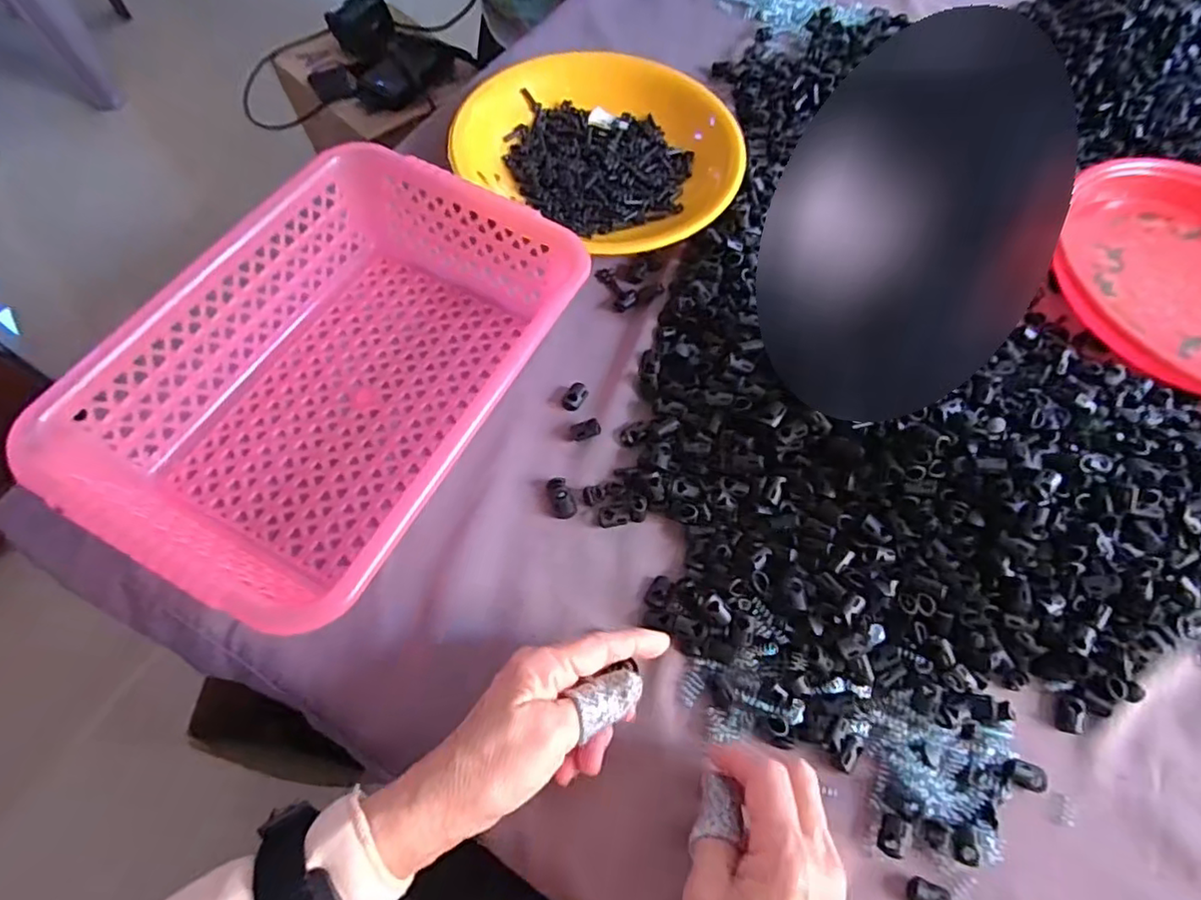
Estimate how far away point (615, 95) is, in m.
0.515
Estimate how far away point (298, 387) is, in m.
0.358
